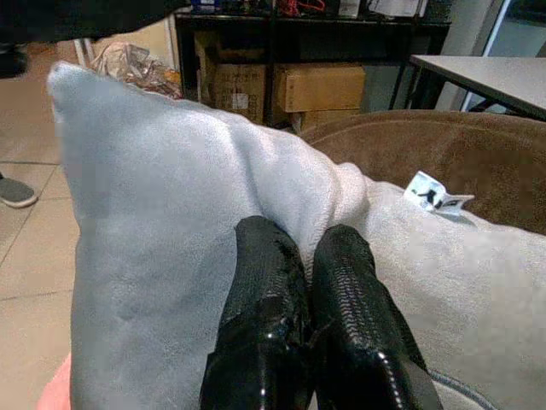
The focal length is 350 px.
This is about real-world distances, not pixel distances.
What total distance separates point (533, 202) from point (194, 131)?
0.491m

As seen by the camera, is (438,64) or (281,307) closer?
(281,307)

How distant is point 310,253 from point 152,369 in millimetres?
69

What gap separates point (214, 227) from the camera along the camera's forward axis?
0.114 metres

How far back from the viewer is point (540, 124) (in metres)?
0.517

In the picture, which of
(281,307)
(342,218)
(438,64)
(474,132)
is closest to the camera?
(281,307)

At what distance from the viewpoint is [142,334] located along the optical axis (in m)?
0.116

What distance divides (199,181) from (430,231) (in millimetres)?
84

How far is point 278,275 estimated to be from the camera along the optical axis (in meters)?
0.069

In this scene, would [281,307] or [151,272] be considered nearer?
[281,307]

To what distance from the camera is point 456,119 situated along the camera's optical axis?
58.1 cm

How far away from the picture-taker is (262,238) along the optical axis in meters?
0.081

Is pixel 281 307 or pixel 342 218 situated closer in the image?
pixel 281 307

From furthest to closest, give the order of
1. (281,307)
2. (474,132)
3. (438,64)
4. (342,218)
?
(438,64) > (474,132) > (342,218) > (281,307)

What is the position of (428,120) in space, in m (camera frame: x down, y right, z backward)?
(-0.142, 0.272, -0.600)

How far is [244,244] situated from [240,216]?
0.030 m

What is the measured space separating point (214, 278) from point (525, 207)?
19.35 inches

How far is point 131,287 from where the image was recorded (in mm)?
120

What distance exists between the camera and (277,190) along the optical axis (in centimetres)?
10.6

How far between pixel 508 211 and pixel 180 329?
0.499m

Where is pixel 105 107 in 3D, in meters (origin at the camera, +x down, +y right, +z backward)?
(-0.038, -0.067, -0.138)

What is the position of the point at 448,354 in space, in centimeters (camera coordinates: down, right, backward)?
(5.2, 6.0, -11.6)

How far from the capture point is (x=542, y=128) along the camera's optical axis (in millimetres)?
506
